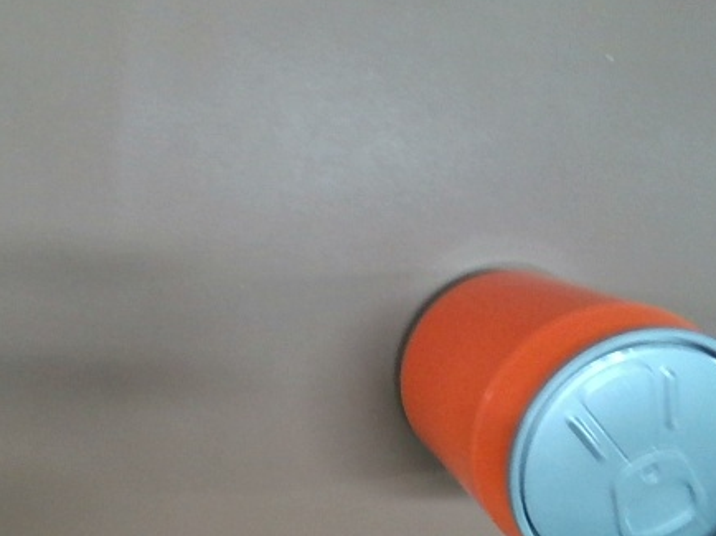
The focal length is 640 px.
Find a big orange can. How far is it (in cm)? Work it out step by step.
Pixel: (612, 432)
Edges: (510, 535), (658, 309)
Size in the image = √((658 - 510)² + (535 - 309)²) = 270 px
Physical size ≈ 16.0 cm
Depth = focal length · physical size / size in the image = 640 · 16.0 / 270 = 37.9 cm
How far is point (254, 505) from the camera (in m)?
0.576
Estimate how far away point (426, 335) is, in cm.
50.9
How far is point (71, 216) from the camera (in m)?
0.509
